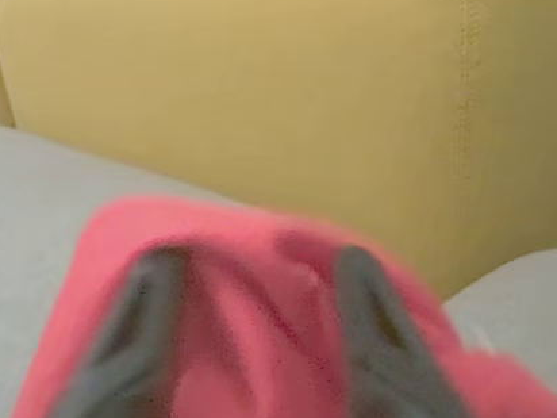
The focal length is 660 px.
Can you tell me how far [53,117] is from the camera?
1257 mm

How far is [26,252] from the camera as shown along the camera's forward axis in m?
0.667

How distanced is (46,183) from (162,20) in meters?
0.274

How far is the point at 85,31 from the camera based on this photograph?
1.081m

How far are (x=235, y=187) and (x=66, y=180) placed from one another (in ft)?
0.769

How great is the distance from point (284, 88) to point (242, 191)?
165mm

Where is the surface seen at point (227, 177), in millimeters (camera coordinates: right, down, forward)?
(-68, -42, 890)

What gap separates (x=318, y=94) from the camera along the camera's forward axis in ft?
2.407

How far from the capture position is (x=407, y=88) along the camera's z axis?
65.1 cm

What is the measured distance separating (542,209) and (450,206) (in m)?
0.146

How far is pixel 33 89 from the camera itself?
128.9 cm

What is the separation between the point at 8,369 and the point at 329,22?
0.457m

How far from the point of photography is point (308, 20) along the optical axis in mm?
715

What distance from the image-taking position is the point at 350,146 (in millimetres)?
722

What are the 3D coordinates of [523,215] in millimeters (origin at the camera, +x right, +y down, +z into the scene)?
(265, 7, 724)

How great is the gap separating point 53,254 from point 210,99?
0.321 m

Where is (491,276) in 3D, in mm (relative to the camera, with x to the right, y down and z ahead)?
(189, 60, 593)

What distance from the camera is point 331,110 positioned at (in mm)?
725
